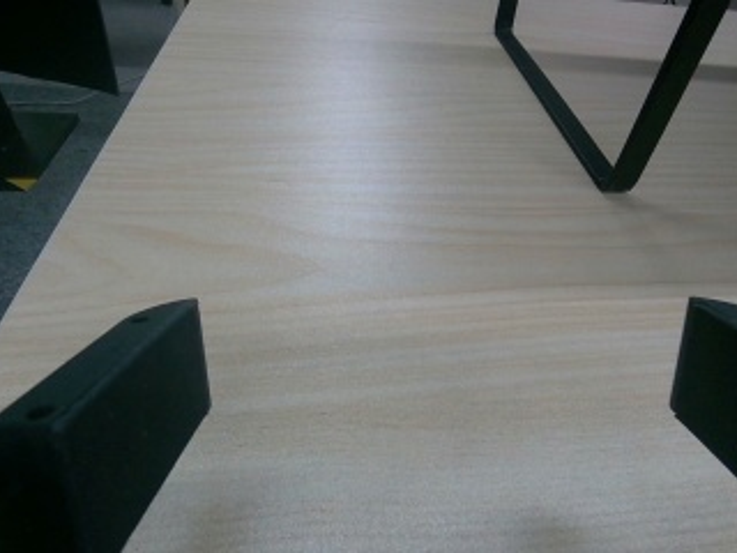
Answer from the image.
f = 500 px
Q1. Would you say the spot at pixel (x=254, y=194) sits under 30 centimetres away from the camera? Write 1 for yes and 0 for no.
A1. 1

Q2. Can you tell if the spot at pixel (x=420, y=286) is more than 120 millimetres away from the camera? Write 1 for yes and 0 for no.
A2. 1

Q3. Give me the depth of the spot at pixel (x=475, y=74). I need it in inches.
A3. 12.8 inches

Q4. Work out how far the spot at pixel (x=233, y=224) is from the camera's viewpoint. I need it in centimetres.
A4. 20.0 centimetres

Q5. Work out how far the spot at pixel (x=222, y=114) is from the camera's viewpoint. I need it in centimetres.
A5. 26.2 centimetres

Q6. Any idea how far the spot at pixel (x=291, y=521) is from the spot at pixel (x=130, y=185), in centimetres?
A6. 15.5 centimetres

